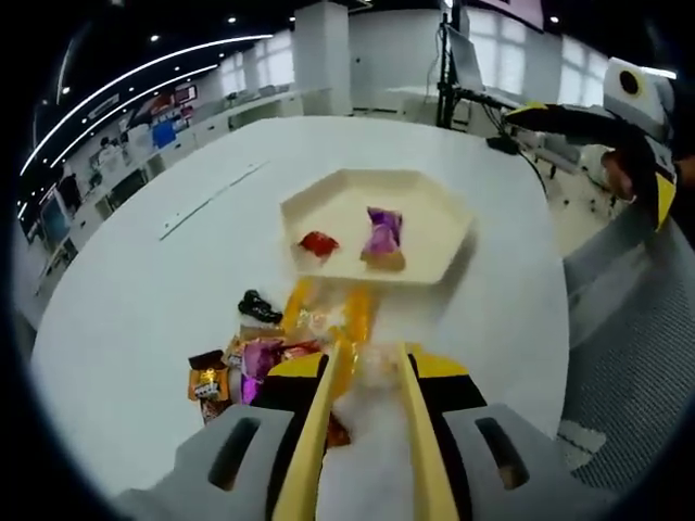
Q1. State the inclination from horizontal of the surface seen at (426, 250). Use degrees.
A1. 1

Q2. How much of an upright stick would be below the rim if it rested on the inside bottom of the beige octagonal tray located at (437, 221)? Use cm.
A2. 3

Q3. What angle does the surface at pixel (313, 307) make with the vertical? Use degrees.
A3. 84

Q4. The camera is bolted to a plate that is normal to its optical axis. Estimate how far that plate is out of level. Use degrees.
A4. 44

